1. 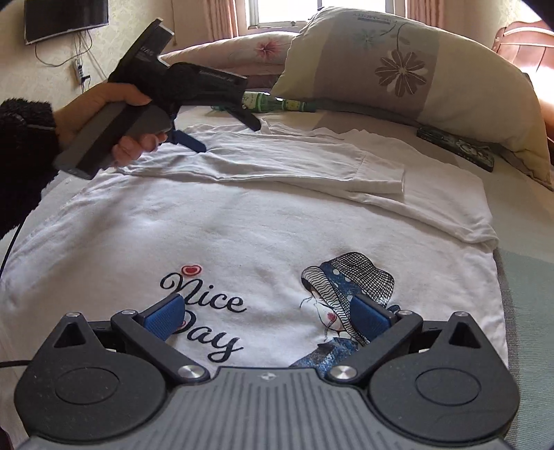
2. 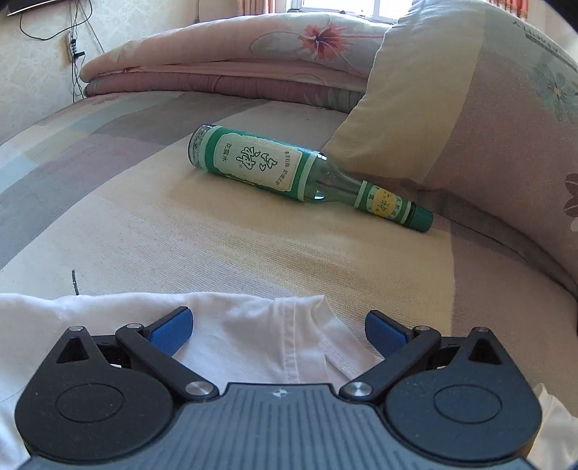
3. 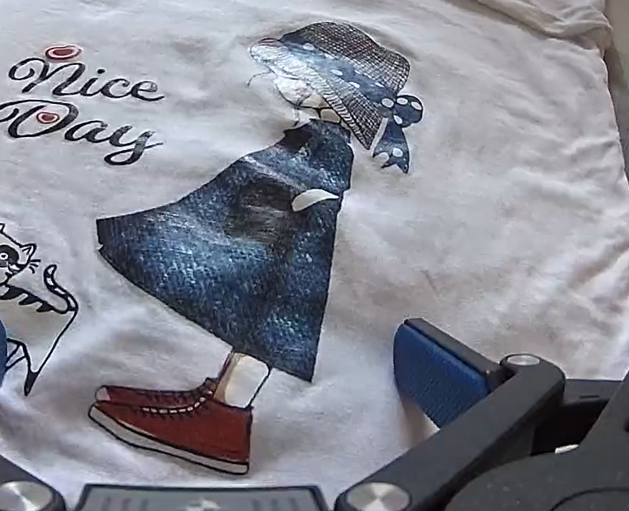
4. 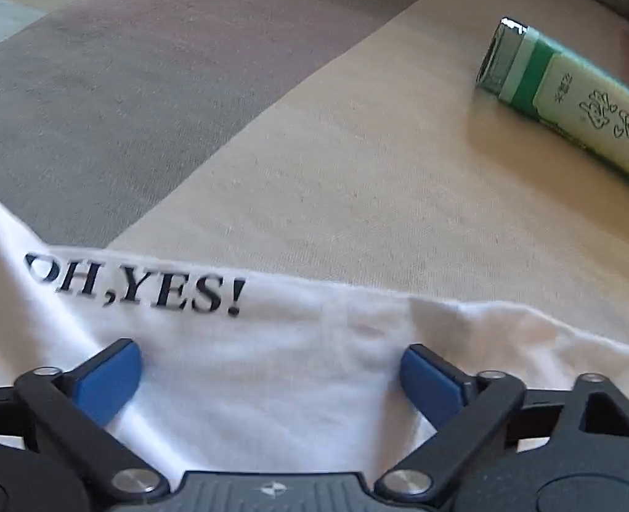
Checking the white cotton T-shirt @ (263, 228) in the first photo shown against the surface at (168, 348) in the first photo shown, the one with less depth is the surface at (168, 348) in the first photo shown.
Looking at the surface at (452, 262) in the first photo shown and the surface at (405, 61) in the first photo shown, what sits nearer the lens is the surface at (452, 262) in the first photo shown.
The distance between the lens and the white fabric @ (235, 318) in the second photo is 15 cm.
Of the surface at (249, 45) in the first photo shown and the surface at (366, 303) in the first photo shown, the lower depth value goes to the surface at (366, 303) in the first photo shown.
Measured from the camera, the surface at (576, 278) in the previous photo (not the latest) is 18 cm away.
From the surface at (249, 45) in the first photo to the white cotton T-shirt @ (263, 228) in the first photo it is 76 cm.
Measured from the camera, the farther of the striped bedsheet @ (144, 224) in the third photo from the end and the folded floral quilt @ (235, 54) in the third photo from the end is the folded floral quilt.
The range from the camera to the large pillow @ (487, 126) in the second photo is 16 cm.
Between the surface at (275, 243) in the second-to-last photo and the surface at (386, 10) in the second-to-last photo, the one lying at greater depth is the surface at (386, 10) in the second-to-last photo.
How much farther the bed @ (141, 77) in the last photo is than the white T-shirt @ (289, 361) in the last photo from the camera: 9 cm.
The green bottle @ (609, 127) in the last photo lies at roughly 21 cm from the camera.
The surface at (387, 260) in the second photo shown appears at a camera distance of 19 cm.
